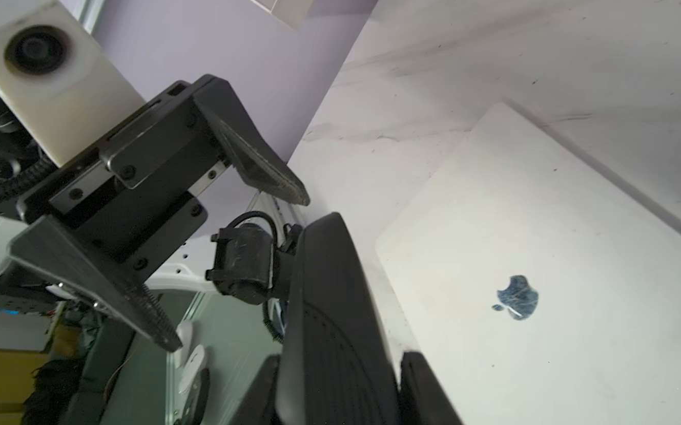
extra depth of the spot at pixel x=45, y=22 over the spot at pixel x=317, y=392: 1.8 inches.
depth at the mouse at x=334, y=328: 3.3 inches.
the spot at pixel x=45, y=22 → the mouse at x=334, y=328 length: 5.7 inches.
